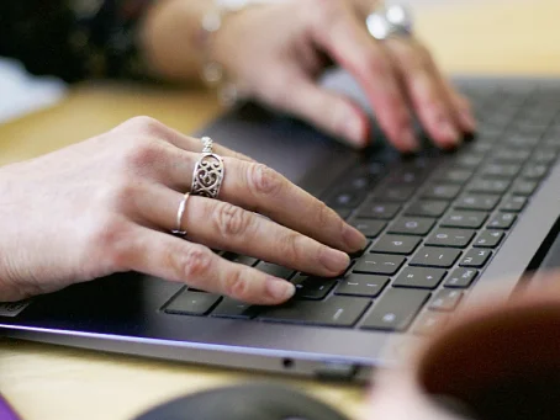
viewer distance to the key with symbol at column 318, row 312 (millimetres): 408
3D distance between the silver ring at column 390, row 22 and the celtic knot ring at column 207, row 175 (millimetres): 223
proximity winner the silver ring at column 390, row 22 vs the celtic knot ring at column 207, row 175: celtic knot ring
